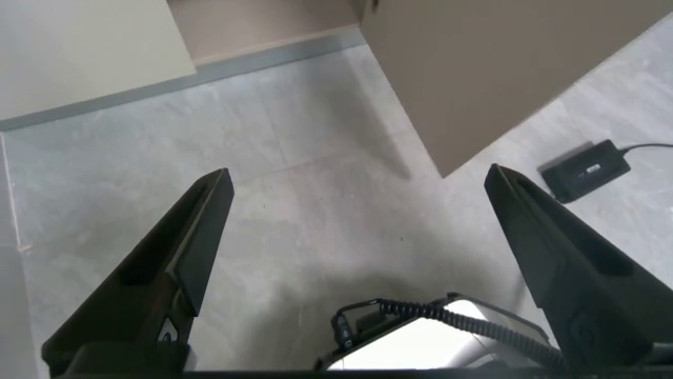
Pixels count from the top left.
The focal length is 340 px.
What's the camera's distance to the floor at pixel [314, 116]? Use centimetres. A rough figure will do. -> 78
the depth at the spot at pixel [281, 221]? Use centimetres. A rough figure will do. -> 72
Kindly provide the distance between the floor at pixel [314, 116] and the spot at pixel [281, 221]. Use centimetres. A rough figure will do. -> 25
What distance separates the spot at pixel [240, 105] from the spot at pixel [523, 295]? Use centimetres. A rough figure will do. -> 78
